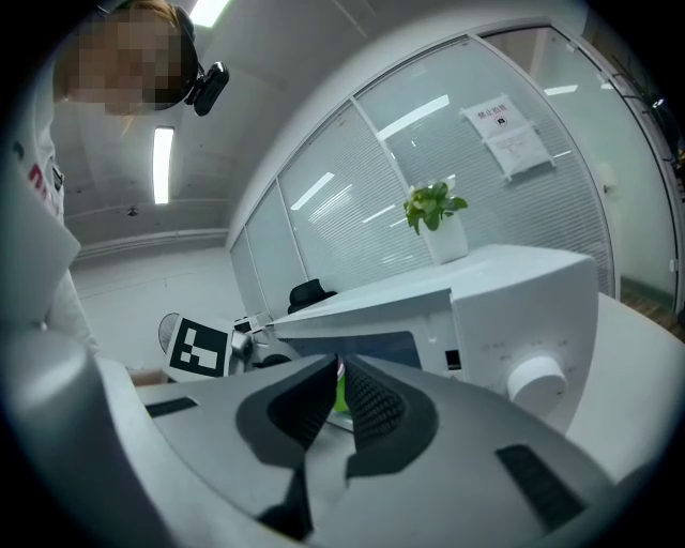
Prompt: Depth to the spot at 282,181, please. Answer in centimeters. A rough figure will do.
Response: Approx. 151 centimeters

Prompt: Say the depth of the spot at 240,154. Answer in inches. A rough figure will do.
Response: Approx. 79 inches

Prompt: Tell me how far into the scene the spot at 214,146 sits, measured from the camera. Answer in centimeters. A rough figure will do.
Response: Approx. 167 centimeters

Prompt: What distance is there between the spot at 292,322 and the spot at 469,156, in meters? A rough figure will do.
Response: Approx. 1.10 meters

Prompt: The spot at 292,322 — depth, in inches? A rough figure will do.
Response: Approx. 10 inches

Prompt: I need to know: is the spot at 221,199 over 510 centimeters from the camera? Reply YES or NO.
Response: NO

